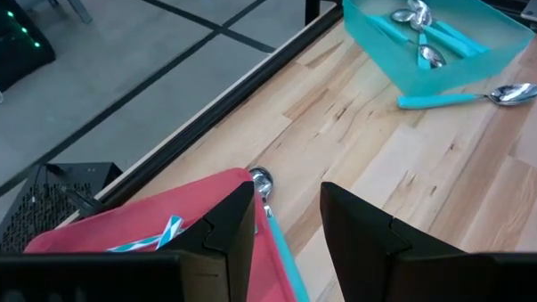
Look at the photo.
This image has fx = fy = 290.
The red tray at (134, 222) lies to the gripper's left.
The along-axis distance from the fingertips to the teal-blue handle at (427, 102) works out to 328 millimetres.
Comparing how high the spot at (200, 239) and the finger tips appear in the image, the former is lower.
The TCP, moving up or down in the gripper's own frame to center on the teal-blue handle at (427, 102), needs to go 31 millimetres down.
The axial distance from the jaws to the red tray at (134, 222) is 193 millimetres.
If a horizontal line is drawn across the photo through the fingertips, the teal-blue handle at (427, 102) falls above it.
